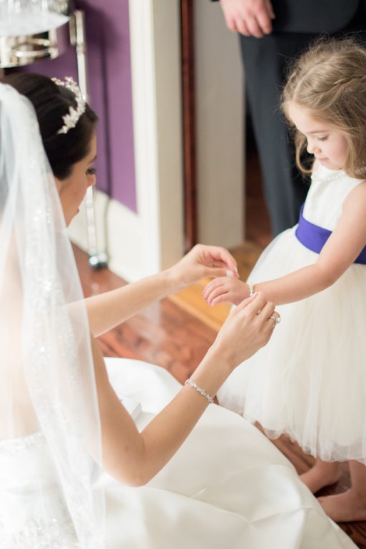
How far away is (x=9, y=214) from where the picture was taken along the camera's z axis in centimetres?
120

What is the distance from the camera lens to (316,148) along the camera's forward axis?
65.6 inches

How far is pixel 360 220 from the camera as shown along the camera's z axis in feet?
5.29

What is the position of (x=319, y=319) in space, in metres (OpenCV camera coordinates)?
(0.29, 0.09, 1.73)

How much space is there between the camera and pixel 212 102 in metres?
2.81

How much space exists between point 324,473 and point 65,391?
948 mm

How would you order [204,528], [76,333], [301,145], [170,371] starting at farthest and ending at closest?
1. [170,371]
2. [301,145]
3. [204,528]
4. [76,333]

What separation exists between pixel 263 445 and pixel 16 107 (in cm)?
88

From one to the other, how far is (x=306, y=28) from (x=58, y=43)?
0.85 meters

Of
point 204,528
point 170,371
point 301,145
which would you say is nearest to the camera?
point 204,528

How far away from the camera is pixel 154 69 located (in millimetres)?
2583

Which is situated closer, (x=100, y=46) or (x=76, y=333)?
(x=76, y=333)

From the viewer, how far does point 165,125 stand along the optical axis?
106 inches

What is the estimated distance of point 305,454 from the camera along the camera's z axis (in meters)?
2.12

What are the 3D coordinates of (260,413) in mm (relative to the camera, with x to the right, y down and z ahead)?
(168, 304, 1811)

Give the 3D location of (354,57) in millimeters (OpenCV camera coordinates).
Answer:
(340, -431, 1636)

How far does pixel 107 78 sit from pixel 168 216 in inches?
20.1

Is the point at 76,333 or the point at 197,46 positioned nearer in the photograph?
the point at 76,333

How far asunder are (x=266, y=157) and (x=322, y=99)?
76cm

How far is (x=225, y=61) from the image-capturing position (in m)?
2.79

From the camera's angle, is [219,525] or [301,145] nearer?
[219,525]

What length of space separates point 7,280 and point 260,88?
1251mm

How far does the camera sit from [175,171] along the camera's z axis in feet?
9.12
